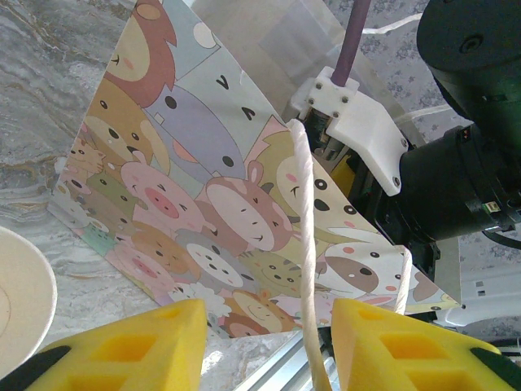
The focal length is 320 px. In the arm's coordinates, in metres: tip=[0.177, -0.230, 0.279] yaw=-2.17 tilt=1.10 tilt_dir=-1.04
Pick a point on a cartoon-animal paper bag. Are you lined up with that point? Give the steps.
Cartoon-animal paper bag: at (177, 185)
Spot straight below the gripper: (74, 346)
Offset right in the picture ≈ -0.001 m
Offset up in the picture ≈ 0.079 m
Picture right, in the arm's axes = (cos(yaw), sin(yaw)) = (cos(-2.17), sin(-2.17)) = (-0.564, -0.826)
Picture up, in the arm's axes = (-sin(yaw), cos(yaw)) = (0.826, -0.564)
Move = offset right * picture right + offset up * picture up = -0.001 * (-0.564, -0.826) + 0.079 * (0.826, -0.564) = (0.066, -0.044) m
Goal = tip + move = (0.177, -0.230) + (0.066, -0.044) = (0.243, -0.274) m
Length of the move = sqrt(0.066^2 + (-0.044)^2) = 0.079 m
Lined up (within 0.02 m)? 0.079 >= 0.02, so no
